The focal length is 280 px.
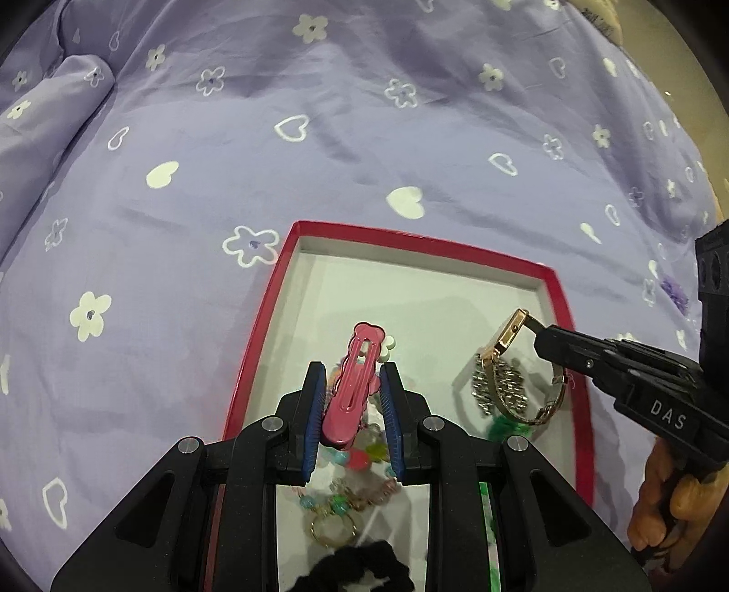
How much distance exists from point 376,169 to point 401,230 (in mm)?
72

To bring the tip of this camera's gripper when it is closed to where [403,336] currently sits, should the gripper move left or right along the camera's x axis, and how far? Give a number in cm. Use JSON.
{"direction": "right", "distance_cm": 3.3}

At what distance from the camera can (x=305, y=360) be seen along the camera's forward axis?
0.527 ft

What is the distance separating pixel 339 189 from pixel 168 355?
0.190 meters

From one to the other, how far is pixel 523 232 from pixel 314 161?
0.215m

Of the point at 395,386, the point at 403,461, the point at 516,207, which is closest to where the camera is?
the point at 403,461

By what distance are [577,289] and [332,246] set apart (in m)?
0.238

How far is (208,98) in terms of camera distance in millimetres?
245

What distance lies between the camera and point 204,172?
0.718 ft

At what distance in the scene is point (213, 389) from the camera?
0.458ft

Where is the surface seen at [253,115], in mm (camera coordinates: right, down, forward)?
(-108, -203, 248)

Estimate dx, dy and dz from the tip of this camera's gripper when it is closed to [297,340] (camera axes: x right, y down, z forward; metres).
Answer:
(-0.033, -0.010, 0.036)

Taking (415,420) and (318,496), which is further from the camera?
(318,496)

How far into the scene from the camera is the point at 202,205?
20.2cm

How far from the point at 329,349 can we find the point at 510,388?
0.118 m

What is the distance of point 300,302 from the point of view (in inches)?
7.16

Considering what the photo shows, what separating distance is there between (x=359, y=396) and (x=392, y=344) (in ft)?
0.108

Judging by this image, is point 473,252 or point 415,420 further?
point 473,252

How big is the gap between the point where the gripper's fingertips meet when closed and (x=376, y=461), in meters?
0.053

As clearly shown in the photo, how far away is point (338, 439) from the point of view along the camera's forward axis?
0.340 feet

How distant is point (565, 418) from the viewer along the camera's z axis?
0.465 feet

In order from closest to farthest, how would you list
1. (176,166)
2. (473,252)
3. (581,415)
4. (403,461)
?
1. (403,461)
2. (581,415)
3. (473,252)
4. (176,166)

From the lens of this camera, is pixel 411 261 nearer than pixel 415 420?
No

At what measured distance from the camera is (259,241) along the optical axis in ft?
0.639

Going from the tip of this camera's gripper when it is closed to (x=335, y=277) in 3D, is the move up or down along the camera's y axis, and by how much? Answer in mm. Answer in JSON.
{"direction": "up", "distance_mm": 51}

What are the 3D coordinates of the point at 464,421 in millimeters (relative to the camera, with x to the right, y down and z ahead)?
(67, 72, 148)

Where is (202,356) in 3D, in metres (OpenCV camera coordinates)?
(-0.088, 0.033, 0.148)
